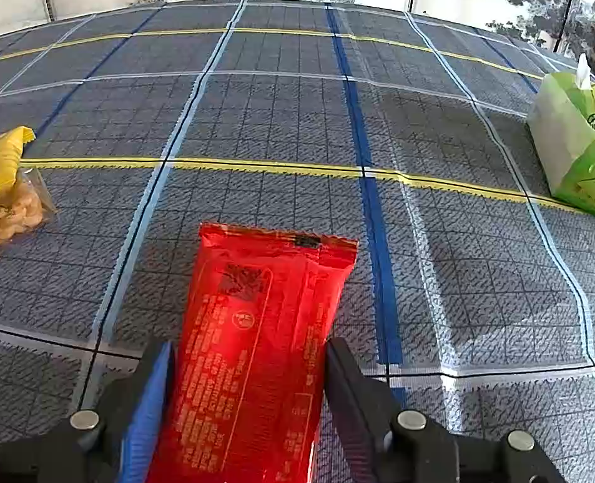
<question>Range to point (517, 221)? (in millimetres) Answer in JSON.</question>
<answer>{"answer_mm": 183}</answer>
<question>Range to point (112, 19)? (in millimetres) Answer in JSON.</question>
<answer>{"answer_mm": 378}</answer>
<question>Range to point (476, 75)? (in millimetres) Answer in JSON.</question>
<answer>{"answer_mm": 310}</answer>
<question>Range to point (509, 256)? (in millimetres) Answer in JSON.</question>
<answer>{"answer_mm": 165}</answer>
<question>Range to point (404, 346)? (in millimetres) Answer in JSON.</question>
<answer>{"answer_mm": 132}</answer>
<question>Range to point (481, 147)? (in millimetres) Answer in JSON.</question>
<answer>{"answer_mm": 226}</answer>
